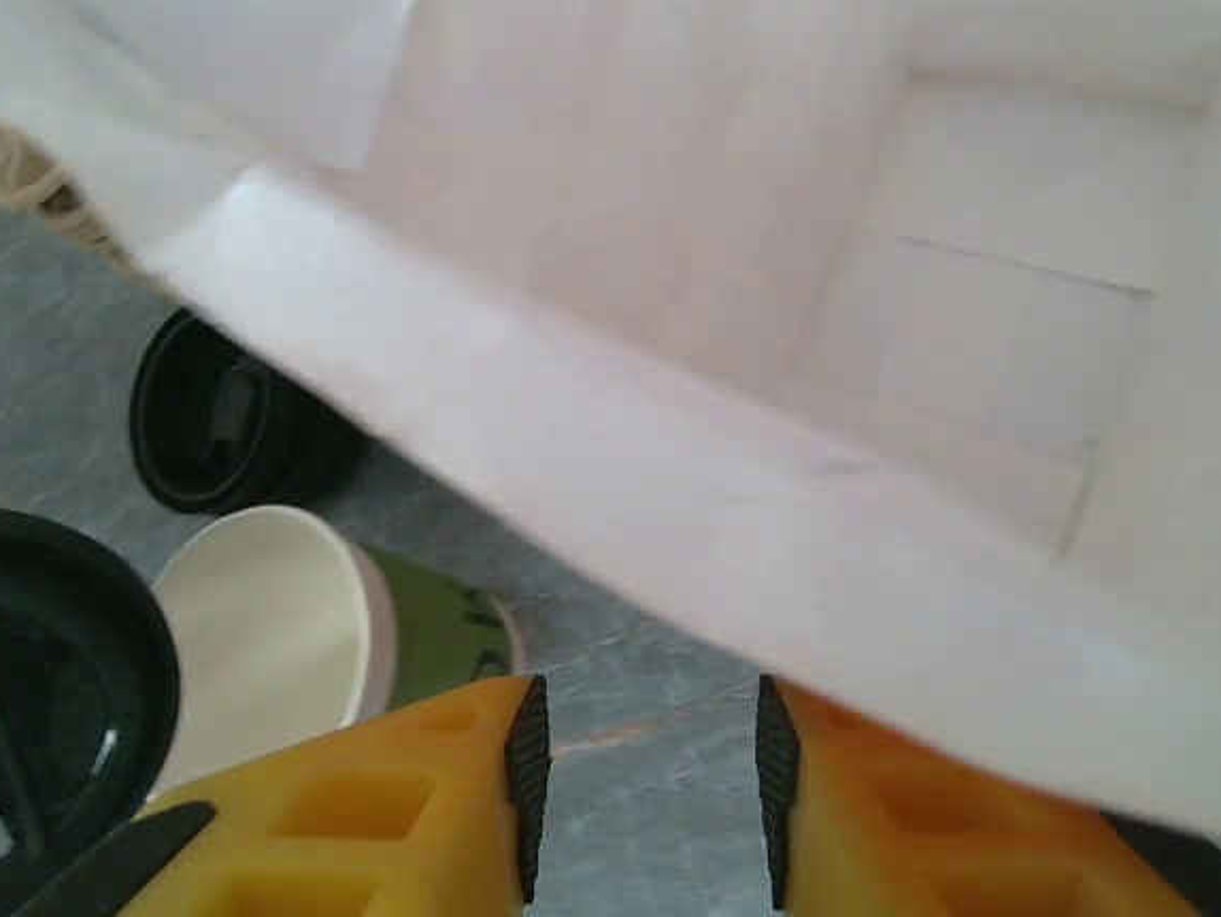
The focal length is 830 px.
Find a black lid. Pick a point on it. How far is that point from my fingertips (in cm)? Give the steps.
Where the fingertips would meet: at (652, 712), depth ~ 9.3 cm
Black lid: at (230, 437), depth ~ 34.7 cm
Forward = object depth - fingertip depth = 34.7 - 9.3 = 25.4 cm
Right of the fingertips ~ -17.6 cm
Down from the fingertips ~ -1.9 cm
Distance = sqrt(forward**2 + right**2 + down**2) = sqrt(25.4**2 + (-17.6)**2 + (-1.9)**2) = 31.0 cm
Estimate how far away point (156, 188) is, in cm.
7.2
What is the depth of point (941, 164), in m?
0.32
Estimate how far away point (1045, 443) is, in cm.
27.4
